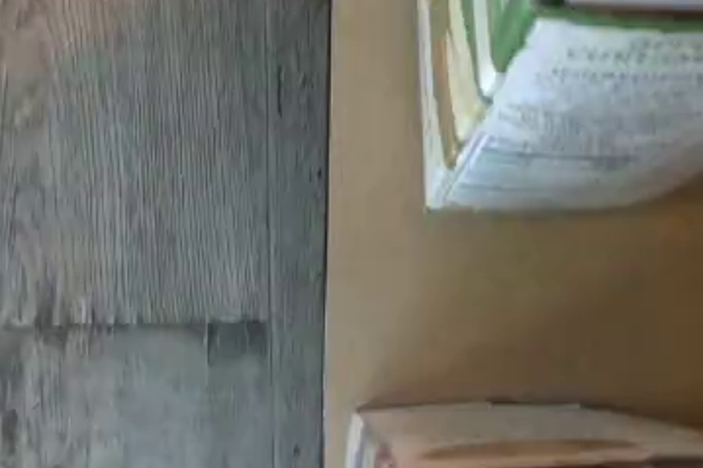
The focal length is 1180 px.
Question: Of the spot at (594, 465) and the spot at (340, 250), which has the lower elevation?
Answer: the spot at (340, 250)

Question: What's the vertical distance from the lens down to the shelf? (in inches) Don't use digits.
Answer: fourteen inches

